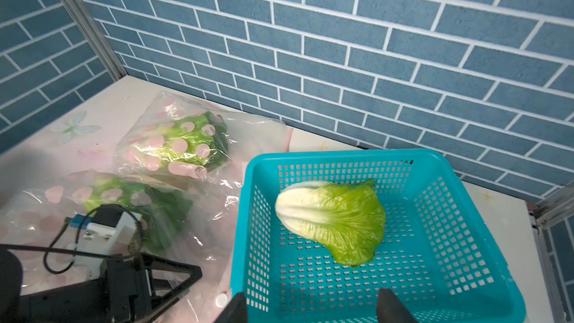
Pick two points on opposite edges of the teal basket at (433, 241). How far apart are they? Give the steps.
Physical size ~ 35.7 cm
Edge pixels: (234, 259), (489, 232)
Size in pixels = sqrt((489 - 234)**2 + (259 - 232)**2) = 256 px
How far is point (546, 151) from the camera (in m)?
0.41
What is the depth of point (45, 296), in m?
0.19
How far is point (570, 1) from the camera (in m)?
0.27
